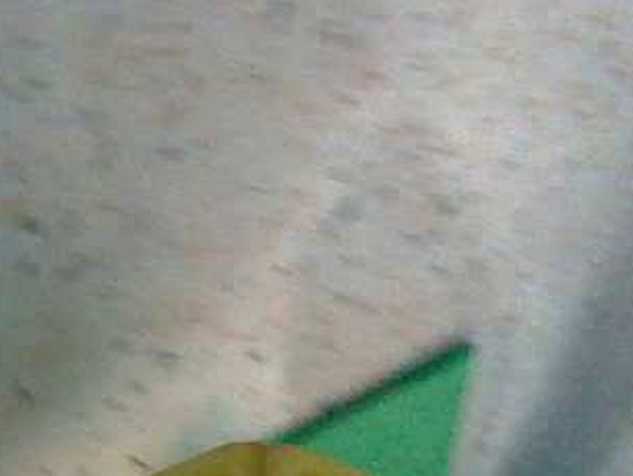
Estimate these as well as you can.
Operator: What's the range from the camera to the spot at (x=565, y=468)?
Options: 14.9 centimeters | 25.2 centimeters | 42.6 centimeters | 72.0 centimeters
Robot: 25.2 centimeters
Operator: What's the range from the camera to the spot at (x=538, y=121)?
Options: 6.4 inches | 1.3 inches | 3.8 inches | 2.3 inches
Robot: 6.4 inches
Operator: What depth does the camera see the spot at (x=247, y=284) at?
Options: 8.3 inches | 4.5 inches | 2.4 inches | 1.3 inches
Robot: 4.5 inches
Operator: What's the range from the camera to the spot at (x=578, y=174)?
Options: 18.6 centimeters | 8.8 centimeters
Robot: 18.6 centimeters
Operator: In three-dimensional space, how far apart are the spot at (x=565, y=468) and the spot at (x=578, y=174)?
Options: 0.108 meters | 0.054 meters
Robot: 0.108 meters
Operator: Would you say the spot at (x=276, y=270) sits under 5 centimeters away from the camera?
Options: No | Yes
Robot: No
